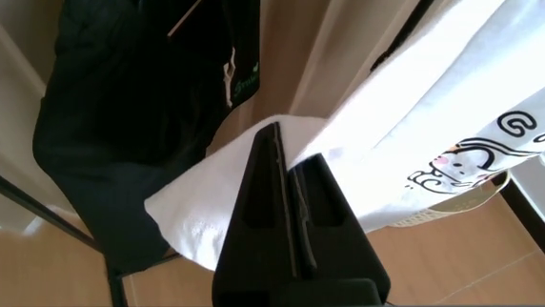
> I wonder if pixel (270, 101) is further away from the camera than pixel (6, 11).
yes
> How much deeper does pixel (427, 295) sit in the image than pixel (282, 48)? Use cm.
44 centimetres
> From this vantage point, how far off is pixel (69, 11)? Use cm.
21 centimetres
